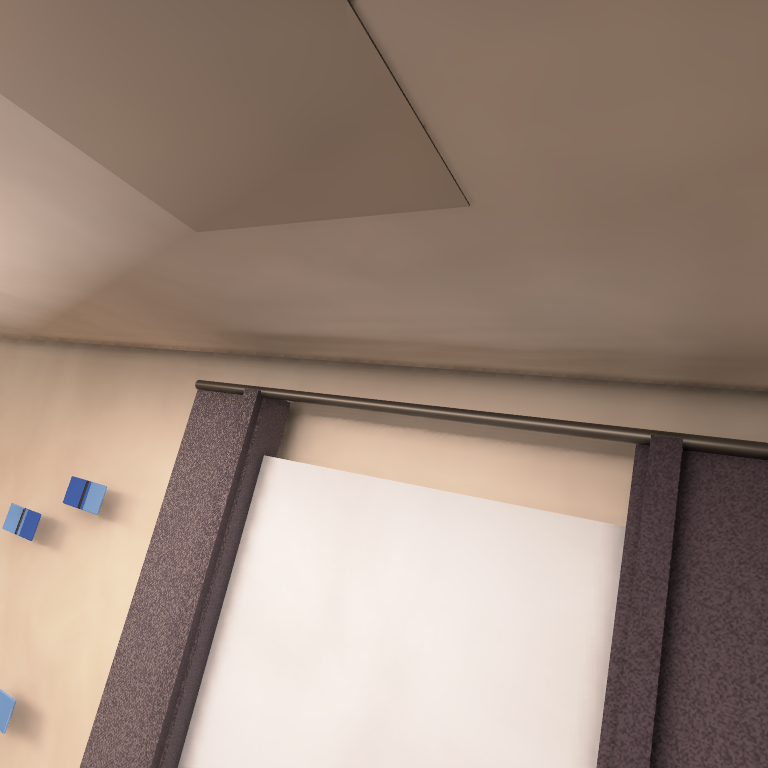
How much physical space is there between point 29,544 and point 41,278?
0.893 metres

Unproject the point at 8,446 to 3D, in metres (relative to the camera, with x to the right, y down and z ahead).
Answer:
(-1.259, 0.210, 1.829)

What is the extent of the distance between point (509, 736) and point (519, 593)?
0.650 feet

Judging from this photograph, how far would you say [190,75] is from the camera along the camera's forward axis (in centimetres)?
44.9

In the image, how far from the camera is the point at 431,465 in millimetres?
1076

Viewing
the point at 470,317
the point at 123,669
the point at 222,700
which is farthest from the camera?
the point at 123,669

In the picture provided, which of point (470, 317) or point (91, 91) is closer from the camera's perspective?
point (91, 91)

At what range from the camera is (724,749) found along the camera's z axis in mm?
652

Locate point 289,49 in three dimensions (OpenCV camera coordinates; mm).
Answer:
(-69, -245, 399)

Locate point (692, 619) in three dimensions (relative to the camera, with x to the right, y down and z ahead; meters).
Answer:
(0.399, 0.304, 0.705)

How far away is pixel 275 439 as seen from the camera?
3.973 ft

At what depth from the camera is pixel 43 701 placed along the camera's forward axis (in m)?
1.386

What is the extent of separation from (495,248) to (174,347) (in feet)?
3.843

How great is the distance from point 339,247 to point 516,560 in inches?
21.88

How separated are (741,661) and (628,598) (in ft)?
0.452

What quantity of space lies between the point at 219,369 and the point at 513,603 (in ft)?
3.141

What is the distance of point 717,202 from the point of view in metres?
0.457

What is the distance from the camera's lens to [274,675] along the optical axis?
3.313ft

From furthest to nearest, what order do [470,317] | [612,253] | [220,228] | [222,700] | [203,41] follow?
[222,700]
[470,317]
[220,228]
[612,253]
[203,41]

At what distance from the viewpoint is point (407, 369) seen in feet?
3.843

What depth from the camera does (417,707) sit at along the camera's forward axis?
87.2 cm

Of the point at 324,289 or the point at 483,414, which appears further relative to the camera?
the point at 483,414

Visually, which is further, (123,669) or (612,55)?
(123,669)
